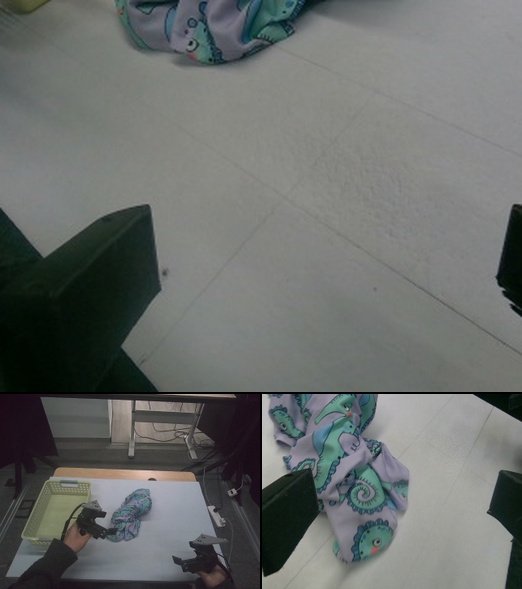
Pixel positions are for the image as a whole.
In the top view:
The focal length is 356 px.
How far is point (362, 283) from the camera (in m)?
0.17
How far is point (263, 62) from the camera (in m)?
0.25
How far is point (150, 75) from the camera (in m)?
0.26
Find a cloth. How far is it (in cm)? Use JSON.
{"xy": [211, 28], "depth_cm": 23.7}
